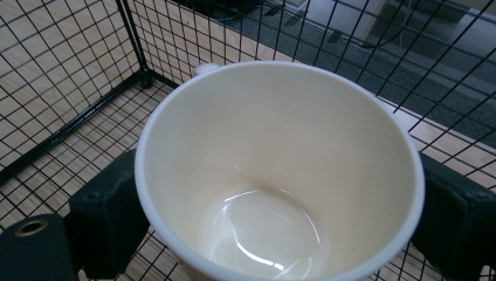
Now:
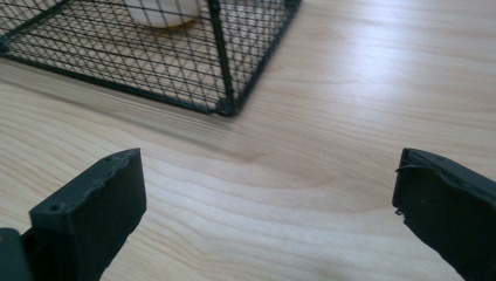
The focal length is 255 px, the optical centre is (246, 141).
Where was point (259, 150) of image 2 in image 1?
out of view
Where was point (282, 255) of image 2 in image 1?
out of view
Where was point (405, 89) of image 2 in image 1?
out of view
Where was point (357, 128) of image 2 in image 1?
out of view
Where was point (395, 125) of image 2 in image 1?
out of view
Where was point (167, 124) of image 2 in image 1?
out of view
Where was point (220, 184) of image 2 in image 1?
out of view
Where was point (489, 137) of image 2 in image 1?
out of view
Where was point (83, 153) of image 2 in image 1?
out of view
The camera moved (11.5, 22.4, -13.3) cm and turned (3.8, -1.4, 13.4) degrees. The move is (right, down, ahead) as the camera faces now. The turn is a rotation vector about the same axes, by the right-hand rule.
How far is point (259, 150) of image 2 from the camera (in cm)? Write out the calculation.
Match in image 1: out of view, so can't triangulate
Depth ≈ 18.3 cm
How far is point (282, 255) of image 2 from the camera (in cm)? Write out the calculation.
Match in image 1: out of view, so can't triangulate
Depth ≈ 14.0 cm
